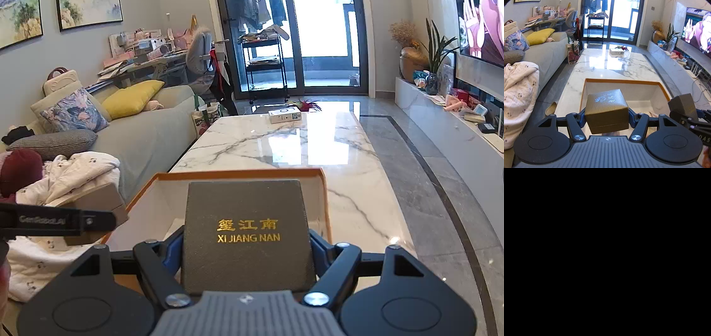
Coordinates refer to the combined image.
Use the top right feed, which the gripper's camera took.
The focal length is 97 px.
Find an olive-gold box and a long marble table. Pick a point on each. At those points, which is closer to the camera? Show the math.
Olive-gold box: at (607, 109), depth ≈ 11.2 cm
Long marble table: at (620, 67), depth ≈ 64.7 cm
Comparison: 11.2 < 64.7
Closer to the camera: olive-gold box
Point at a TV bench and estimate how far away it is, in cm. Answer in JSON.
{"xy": [672, 60], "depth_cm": 136.3}
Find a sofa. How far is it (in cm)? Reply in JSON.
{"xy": [546, 54], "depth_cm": 81.4}
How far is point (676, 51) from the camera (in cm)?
144.4
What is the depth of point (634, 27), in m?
2.44
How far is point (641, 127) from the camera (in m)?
0.07
